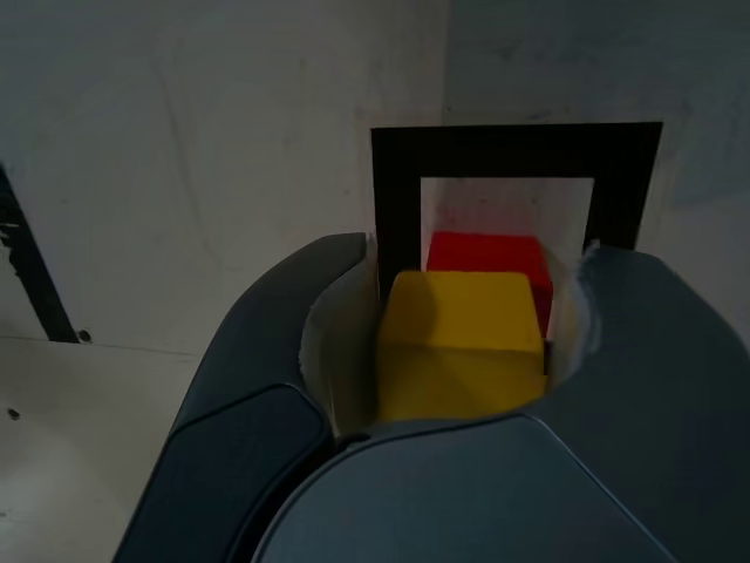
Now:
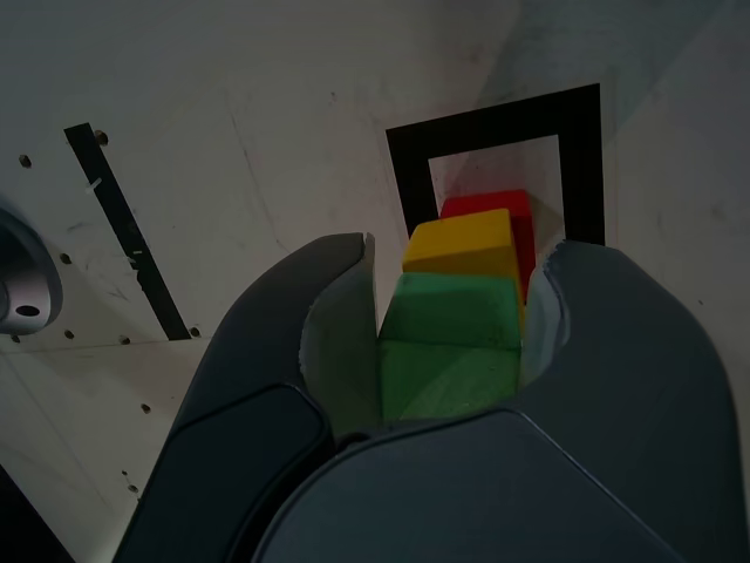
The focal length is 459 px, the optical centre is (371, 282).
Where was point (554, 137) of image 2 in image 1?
[589, 181]
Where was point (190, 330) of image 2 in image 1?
[78, 332]
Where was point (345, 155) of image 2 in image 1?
[310, 151]
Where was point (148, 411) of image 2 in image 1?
[16, 417]
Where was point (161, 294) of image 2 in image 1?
[42, 284]
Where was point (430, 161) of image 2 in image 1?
[423, 180]
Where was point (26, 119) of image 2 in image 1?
out of view
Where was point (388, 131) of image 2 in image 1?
[374, 131]
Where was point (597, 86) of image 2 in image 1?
[659, 125]
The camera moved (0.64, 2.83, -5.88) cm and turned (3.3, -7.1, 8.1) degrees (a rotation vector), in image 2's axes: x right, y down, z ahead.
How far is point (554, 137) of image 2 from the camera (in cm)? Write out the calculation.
Match in image 1: (589, 181)
Lens distortion: small
With the camera's turn undone = (589, 181) rotated by (-3.3, 7.1, -8.1) degrees = (644, 167)
Shift in x = 644 - 554 = 90 px
Pixels from centre = 644 - 371 = 273 px
Depth = (focal length * move right - pixels from centre * move ahead) / shift = (459 * 0.64 - 273 * (-5.88)) / 90 = (293.76 - (-1605.24)) / 90 = 1899 / 90 = 21.1 cm
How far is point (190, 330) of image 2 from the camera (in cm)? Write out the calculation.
Match in image 1: (78, 332)
Lens distortion: small
With the camera's turn undone = (78, 332) rotated by (-3.3, 7.1, -8.1) degrees = (161, 389)
Shift in y = 389 - 330 = 59 px
Pixels from centre = 389 - 282 = 107 px
Depth = (focal length * move down - pixels from centre * move ahead) / shift = (459 * 2.83 - 107 * (-5.88)) / 59 = (1298.97 - (-629.16)) / 59 = 1928.13 / 59 = 32.7 cm
